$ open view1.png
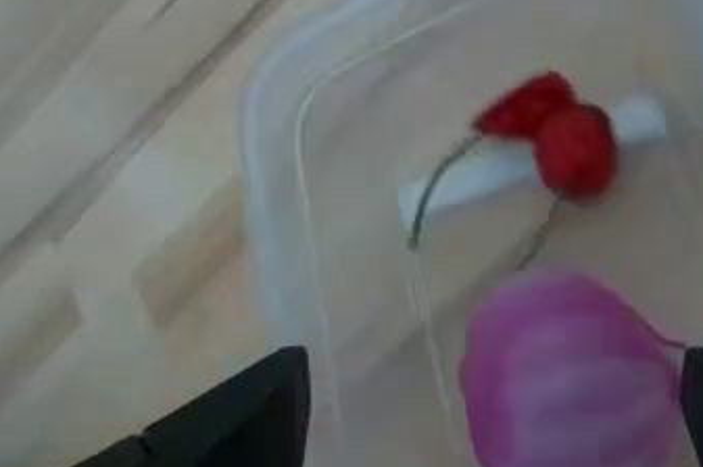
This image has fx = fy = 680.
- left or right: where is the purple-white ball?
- Right
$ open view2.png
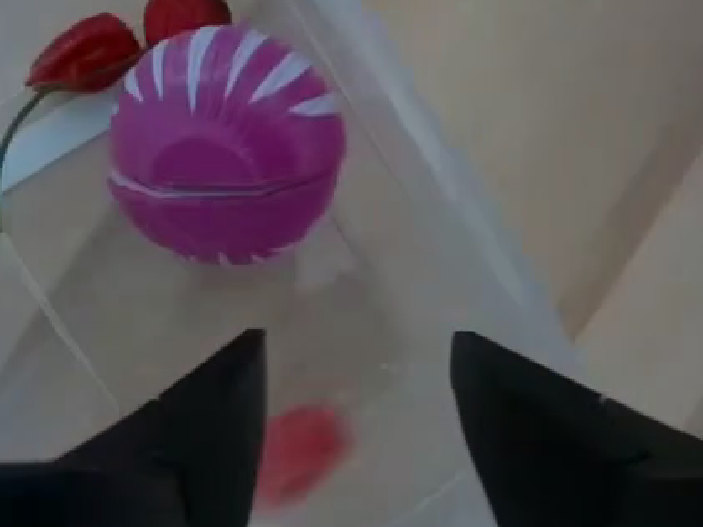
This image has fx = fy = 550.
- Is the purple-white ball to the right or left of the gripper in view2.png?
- Left
